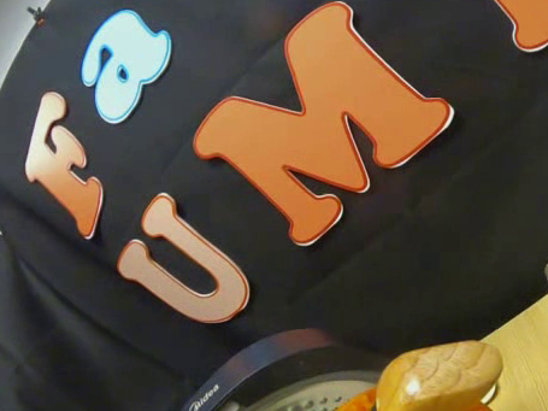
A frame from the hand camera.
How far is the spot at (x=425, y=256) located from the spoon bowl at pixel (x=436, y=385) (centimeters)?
That's roughly 58.3 cm.
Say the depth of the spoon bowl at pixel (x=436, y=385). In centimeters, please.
It's roughly 8.6 cm from the lens.
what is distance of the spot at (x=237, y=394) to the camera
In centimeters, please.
I'd estimate 21.7 cm.
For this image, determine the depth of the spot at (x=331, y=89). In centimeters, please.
It's 57.7 cm away.
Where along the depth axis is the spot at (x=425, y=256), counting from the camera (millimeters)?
It's about 625 mm away.
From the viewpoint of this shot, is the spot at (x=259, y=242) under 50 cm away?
no
